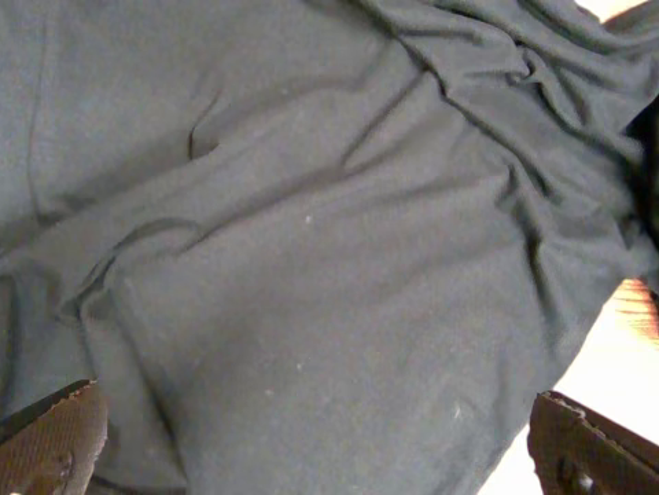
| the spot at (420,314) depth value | 11.7 in. |
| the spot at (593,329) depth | 13.6 in. |
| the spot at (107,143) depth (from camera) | 9.3 in. |
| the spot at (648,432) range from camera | 14.4 in. |
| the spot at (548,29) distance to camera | 12.9 in. |
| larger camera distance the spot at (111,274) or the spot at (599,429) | The spot at (111,274). |
